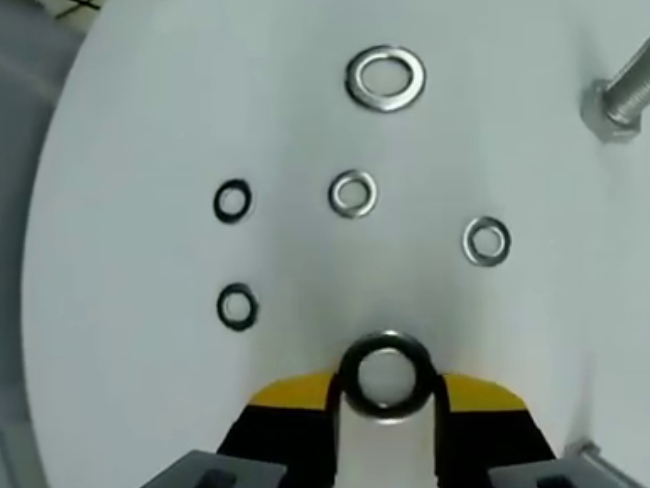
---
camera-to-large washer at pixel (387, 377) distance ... 5 inches
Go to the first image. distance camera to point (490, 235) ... 5 inches
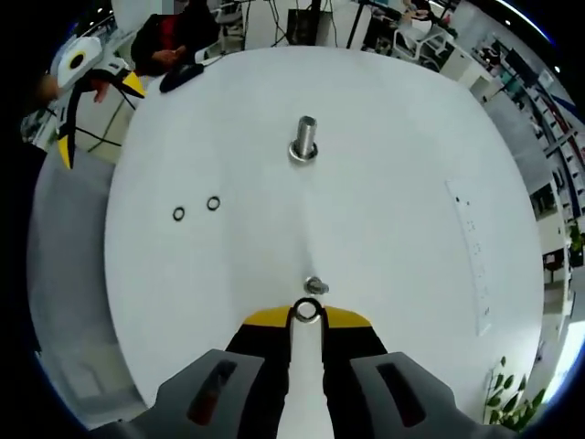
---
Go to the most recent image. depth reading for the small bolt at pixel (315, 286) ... 8 inches
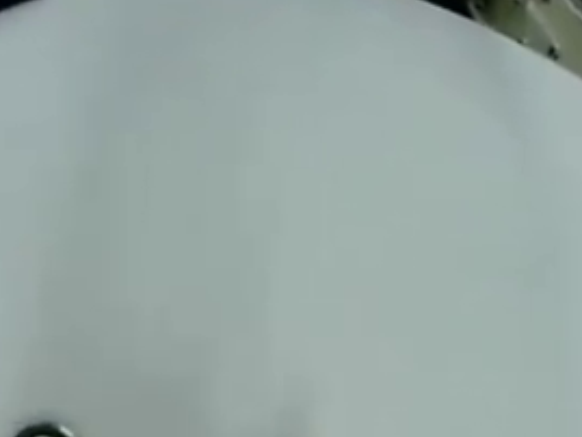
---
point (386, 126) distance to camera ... 12 inches
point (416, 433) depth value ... 9 inches
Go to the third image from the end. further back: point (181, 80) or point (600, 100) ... point (181, 80)
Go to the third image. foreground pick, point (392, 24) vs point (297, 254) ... point (297, 254)
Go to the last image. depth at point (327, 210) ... 10 inches
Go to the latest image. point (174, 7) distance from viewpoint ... 11 inches
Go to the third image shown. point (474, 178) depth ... 12 inches
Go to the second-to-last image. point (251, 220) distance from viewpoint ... 8 inches
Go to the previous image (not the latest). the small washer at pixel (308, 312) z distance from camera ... 5 inches
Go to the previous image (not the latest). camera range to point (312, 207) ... 9 inches
